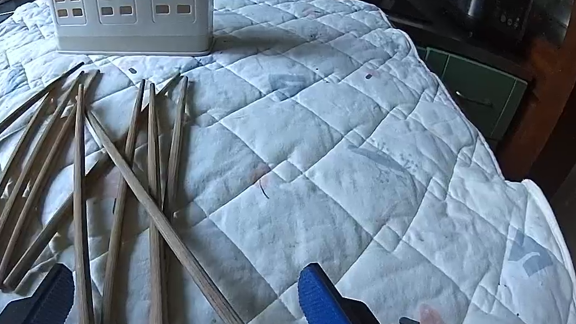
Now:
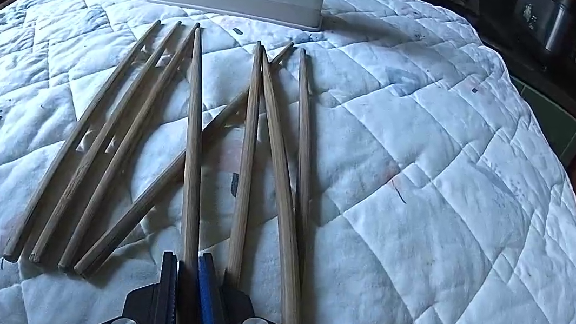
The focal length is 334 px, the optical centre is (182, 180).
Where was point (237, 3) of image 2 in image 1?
[133, 43]
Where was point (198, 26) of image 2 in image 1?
[96, 73]
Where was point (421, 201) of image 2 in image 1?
[286, 193]
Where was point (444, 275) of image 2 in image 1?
[308, 253]
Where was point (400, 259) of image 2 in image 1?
[260, 246]
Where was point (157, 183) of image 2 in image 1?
[57, 214]
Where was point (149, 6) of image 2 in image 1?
[60, 59]
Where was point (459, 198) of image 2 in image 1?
[333, 183]
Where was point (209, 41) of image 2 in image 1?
[106, 85]
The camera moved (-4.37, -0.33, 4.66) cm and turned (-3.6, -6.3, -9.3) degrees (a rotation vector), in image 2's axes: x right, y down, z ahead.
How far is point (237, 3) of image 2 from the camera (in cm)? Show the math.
Same point in image 1: (133, 43)
Lens distortion: too large to triangulate
Depth by eye ≈ 28.6 cm
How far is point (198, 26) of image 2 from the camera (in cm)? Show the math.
Same point in image 1: (96, 73)
Lens distortion: too large to triangulate
Depth by eye ≈ 26.9 cm
